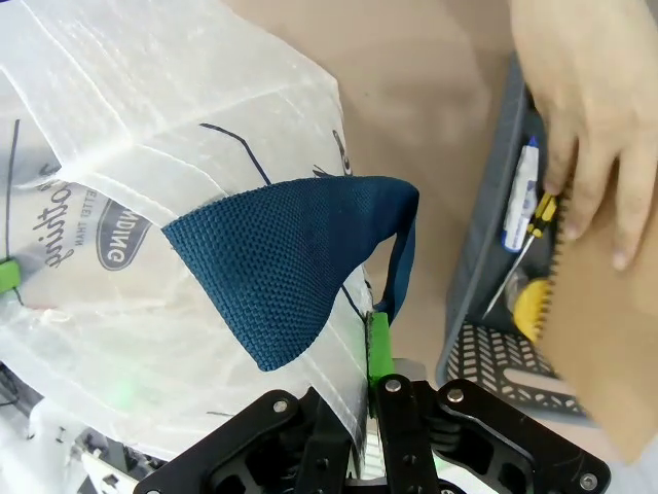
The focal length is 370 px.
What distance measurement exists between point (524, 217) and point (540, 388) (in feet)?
0.558

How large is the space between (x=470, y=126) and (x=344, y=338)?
323 mm

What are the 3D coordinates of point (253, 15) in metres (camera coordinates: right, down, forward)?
(-0.085, -0.297, 0.390)

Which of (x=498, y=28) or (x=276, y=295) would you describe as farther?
(x=498, y=28)

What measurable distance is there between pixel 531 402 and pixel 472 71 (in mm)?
328

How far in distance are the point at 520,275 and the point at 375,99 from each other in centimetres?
24.3

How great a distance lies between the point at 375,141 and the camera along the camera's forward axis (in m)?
0.386

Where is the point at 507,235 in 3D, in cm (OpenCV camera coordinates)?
(18.8, -2.3, 35.0)

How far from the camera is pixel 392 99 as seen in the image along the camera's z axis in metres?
0.369

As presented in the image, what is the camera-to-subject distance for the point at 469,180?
365mm

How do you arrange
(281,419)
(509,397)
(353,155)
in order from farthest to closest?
(353,155) > (509,397) > (281,419)

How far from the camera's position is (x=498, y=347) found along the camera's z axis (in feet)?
1.228

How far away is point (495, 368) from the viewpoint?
0.329 metres

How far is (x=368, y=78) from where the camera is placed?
0.371m

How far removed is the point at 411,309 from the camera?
1.367 feet

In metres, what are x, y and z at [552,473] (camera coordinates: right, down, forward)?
(0.050, 0.047, 0.061)

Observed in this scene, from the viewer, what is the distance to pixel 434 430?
0.093m

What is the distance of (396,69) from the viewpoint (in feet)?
1.177

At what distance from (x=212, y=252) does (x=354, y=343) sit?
0.176ft

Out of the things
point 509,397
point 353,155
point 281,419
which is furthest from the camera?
point 353,155

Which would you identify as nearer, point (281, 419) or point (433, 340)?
point (281, 419)

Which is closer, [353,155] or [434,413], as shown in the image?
[434,413]

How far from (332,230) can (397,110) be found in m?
0.303
